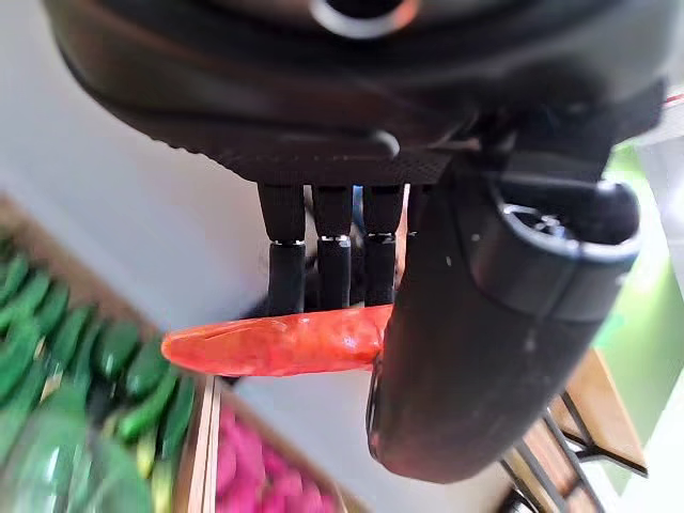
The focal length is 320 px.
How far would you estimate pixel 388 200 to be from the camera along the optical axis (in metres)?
0.14

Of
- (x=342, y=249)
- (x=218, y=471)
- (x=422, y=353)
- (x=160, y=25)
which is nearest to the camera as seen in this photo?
(x=160, y=25)

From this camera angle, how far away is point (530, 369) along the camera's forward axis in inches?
2.22

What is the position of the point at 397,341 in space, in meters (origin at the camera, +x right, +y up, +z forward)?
(0.008, -0.016, 0.071)

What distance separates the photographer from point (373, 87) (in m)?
0.05

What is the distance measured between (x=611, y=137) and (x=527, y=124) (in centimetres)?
1.4

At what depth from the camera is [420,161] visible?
75mm

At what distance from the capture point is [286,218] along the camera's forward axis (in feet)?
0.43

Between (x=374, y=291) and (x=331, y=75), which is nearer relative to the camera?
(x=331, y=75)

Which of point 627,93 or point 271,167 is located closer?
point 627,93

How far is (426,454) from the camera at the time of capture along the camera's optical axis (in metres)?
0.08

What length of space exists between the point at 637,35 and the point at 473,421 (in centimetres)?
6.7

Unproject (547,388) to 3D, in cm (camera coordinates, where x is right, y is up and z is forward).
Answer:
(3.4, -2.1, 5.9)

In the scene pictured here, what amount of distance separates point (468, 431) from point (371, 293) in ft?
0.33

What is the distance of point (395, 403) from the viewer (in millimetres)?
75

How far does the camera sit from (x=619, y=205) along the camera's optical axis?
2.00 inches

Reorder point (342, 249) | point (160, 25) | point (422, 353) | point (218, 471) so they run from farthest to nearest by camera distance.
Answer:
point (218, 471), point (342, 249), point (422, 353), point (160, 25)

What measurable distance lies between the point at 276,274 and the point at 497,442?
0.365ft

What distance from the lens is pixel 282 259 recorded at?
14.7 centimetres

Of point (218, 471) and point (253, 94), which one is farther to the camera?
point (218, 471)

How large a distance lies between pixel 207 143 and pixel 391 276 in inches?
4.65

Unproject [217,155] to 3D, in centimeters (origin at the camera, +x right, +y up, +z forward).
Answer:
(-3.0, 2.4, 6.8)

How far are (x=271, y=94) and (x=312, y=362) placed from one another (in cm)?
9.3
